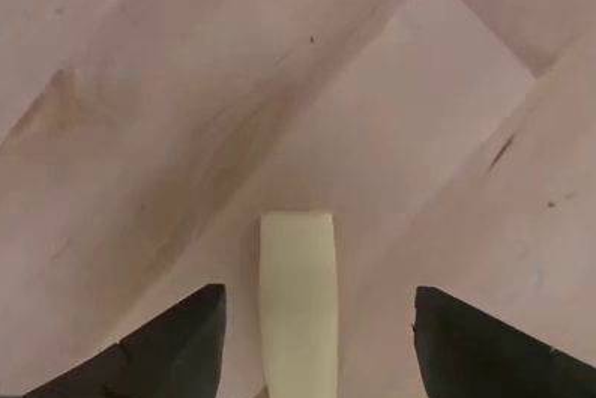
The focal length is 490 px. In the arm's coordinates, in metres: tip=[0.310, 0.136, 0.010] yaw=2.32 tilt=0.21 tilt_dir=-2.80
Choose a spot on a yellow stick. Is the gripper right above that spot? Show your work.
Yellow stick: pixel (299, 326)
Going straight down, the gripper lands at: (314, 281)
Error right in the image ≈ -0.004 m
Error up in the image ≈ -0.013 m
Image right, in the arm's axes = (cos(yaw), sin(yaw)) = (cos(2.32), sin(2.32)) = (-0.681, 0.732)
Image up, in the arm's axes = (-sin(yaw), cos(yaw)) = (-0.732, -0.681)
Move = error right × image right + error up × image up = -0.004 × (-0.681, 0.732) + (-0.013) × (-0.732, -0.681) = (0.012, 0.006) m
Target = tip + move = (0.310, 0.136) + (0.012, 0.006) = (0.322, 0.142) m
Distance to move = √(0.012² + 0.006²) = 0.013 m
Lined up (within 0.02 m)? 0.013 < 0.02, so yes
